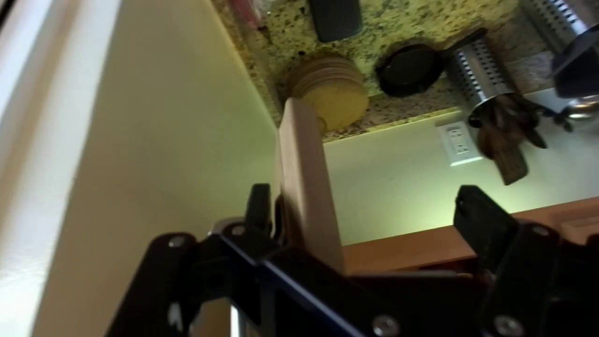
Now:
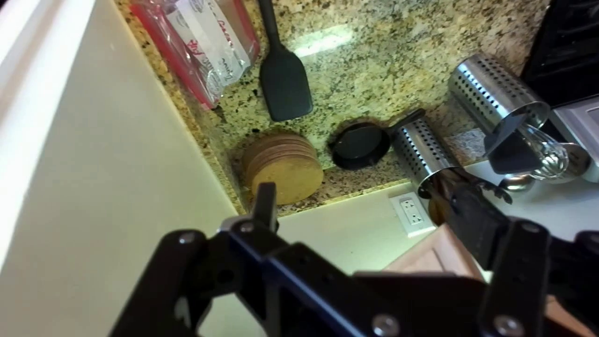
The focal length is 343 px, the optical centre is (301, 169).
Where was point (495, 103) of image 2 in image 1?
[572, 17]
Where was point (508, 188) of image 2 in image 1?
[570, 116]
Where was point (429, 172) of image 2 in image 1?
[483, 98]
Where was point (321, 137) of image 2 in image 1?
[369, 61]
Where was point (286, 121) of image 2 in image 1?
[333, 43]
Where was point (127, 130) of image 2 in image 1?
[181, 43]
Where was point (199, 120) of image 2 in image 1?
[246, 40]
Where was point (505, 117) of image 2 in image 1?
[581, 34]
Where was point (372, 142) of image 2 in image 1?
[423, 67]
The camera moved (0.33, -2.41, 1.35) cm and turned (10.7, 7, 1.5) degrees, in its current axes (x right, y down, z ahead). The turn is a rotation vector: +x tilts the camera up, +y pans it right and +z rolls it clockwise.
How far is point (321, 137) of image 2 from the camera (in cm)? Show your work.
Same point in image 1: (369, 61)
Lens distortion: small
Without the rotation = (369, 61) rotated by (-10.7, -7, -1.5) degrees = (322, 128)
Shift in y = 128 - 137 = -9 px, too small to triangulate
Estimated depth ≈ 84.2 cm
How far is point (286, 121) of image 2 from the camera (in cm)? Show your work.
Same point in image 1: (333, 43)
Lens distortion: small
Without the rotation = (333, 43) rotated by (-10.7, -7, -1.5) degrees = (288, 112)
Shift in y = 112 - 121 = -9 px, too small to triangulate
Estimated depth ≈ 78.0 cm
